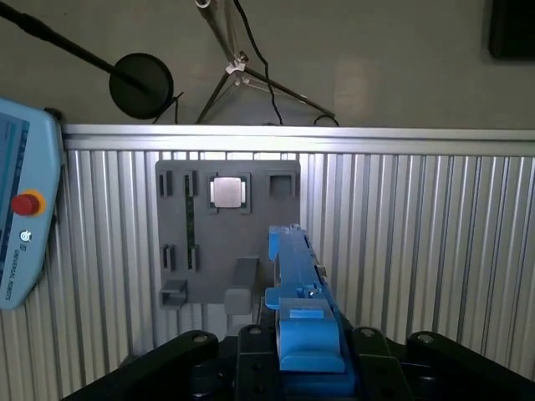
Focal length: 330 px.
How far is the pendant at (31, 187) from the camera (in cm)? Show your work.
Actual size ≈ 25.7 cm
Opposite edges: (31, 108), (31, 289)
Apparent size = 289 − 108 = 181 px
Depth = focal length × actual size / apparent size = 330 × 25.7 / 181 = 46.9 cm
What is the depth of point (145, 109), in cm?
117.6
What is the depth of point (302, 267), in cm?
16.6
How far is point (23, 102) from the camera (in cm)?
122.1
